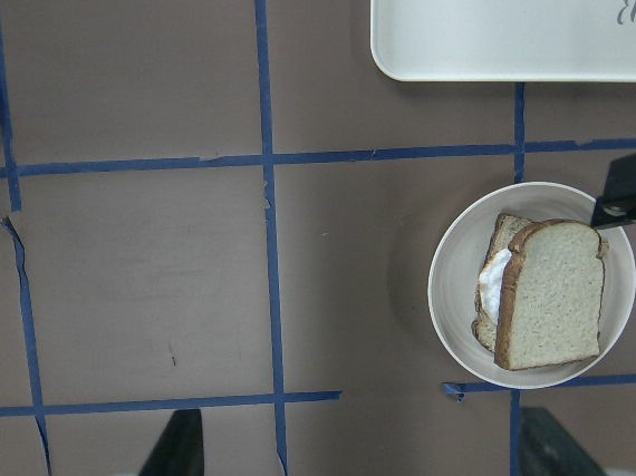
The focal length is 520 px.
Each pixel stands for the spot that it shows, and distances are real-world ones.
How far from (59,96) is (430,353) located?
0.436 m

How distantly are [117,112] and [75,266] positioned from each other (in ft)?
0.510

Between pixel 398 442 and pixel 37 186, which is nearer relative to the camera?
pixel 37 186

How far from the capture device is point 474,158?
49.7 cm

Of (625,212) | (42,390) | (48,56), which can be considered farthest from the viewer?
(42,390)

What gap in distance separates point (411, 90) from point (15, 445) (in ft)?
1.744

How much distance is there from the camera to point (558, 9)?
47.6 centimetres

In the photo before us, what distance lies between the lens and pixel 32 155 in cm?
48.6

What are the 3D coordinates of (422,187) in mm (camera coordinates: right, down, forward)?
(101, -49, 499)

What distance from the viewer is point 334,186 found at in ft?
1.631

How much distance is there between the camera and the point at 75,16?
0.469m

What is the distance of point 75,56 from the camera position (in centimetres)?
47.5

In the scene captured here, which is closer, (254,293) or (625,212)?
(625,212)

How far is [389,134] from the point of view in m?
0.491

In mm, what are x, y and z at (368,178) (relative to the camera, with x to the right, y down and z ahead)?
(49, -57, 497)

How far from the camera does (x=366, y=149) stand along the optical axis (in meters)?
0.493

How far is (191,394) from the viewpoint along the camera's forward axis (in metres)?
0.523

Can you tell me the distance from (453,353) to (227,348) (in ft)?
0.727

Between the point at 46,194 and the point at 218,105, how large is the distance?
18.5cm

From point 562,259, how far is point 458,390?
170mm

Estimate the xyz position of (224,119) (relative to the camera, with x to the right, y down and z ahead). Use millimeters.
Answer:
(-88, -112, 486)

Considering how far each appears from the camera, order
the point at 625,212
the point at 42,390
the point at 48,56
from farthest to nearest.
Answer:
the point at 42,390 → the point at 48,56 → the point at 625,212
